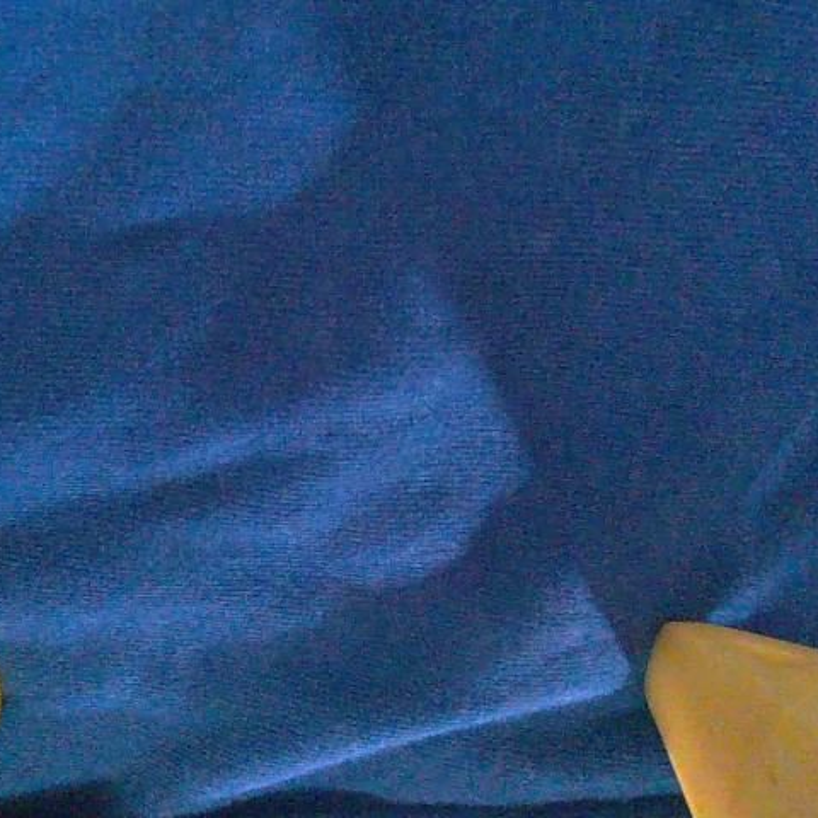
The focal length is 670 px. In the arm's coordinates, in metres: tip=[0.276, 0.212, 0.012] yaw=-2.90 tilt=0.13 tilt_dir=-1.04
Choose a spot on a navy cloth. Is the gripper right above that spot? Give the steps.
Navy cloth: at (312, 370)
Where the gripper would land: (325, 661)
Error right in the picture ~ -0.001 m
Error up in the picture ~ 0.043 m
Picture right, in the arm's axes = (cos(yaw), sin(yaw)) = (cos(-2.90), sin(-2.90)) = (-0.971, -0.239)
Picture up, in the arm's axes = (-sin(yaw), cos(yaw)) = (0.239, -0.971)
Move = error right * picture right + error up * picture up = -0.001 * (-0.971, -0.239) + 0.043 * (0.239, -0.971) = (0.011, -0.042) m
Target = tip + move = (0.276, 0.212) + (0.011, -0.042) = (0.287, 0.170) m
Length of the move = sqrt(0.011**2 + (-0.042)**2) = 0.043 m
Lined up (within 0.02 m)? 0.043 >= 0.02, so no
